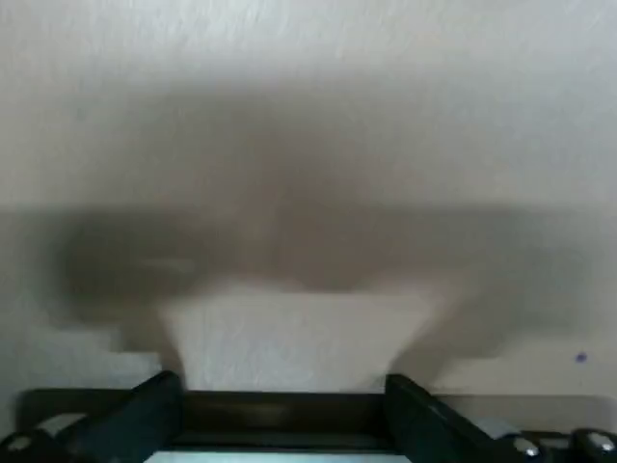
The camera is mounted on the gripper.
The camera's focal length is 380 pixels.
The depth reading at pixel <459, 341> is 12.3cm.
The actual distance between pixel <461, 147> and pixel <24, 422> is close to 17.6cm.
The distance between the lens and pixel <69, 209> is 11.4cm.
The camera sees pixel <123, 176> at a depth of 11.1cm.
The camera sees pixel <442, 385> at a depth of 12.8cm.
